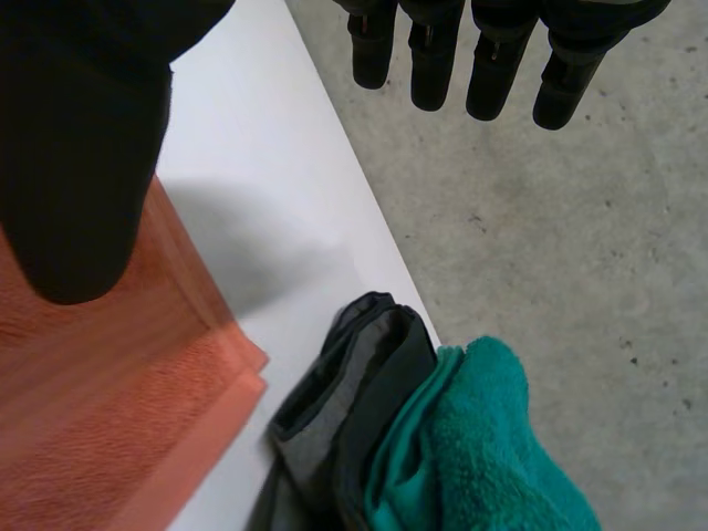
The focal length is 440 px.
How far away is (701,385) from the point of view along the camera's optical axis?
0.50 m

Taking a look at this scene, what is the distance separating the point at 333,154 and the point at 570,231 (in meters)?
0.29

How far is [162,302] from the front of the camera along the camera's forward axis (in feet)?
0.63

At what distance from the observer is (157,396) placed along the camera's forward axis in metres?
0.17

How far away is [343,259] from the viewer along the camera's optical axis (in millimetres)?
395

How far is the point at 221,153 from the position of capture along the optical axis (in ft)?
0.93

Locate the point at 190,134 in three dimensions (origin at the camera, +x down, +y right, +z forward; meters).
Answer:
(-0.077, -0.096, 0.262)

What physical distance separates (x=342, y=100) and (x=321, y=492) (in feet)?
1.61

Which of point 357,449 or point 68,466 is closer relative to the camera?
point 68,466

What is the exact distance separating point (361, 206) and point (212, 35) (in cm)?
23.8

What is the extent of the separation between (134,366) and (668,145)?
1.781 ft

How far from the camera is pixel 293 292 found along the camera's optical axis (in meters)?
0.30

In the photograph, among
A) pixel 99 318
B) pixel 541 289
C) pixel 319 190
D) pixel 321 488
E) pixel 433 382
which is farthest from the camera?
pixel 541 289

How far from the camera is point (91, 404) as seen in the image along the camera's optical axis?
14.8 centimetres

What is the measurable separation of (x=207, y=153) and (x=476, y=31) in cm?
38.5

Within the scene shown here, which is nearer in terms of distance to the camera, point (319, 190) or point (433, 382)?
point (433, 382)

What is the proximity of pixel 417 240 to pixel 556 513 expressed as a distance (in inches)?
17.62

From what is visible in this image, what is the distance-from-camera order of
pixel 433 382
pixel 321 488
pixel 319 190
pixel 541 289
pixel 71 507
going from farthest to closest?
pixel 541 289 > pixel 319 190 > pixel 433 382 > pixel 321 488 > pixel 71 507

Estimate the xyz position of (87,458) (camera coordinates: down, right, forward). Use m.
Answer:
(0.064, -0.086, 0.141)

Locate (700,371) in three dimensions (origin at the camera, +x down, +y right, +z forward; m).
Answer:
(0.125, 0.402, 0.495)

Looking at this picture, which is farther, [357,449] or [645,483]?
[645,483]

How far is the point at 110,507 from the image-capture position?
0.464 ft

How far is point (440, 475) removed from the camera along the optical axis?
0.17m
